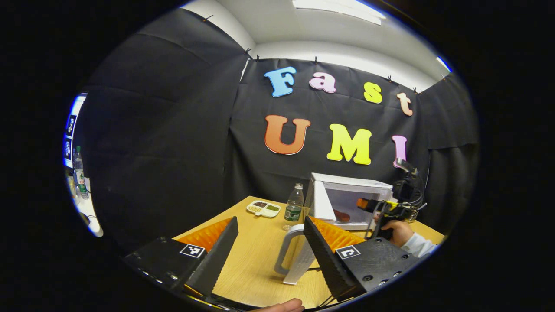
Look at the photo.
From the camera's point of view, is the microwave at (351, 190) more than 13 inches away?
yes
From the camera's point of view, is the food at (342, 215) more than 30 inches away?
no
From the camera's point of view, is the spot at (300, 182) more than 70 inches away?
no
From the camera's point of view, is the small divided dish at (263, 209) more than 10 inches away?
yes
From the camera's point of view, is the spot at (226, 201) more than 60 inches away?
no
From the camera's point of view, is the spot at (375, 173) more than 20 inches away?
yes
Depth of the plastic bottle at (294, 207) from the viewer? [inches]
about 17.8 inches
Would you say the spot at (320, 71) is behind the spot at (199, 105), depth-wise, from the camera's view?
yes
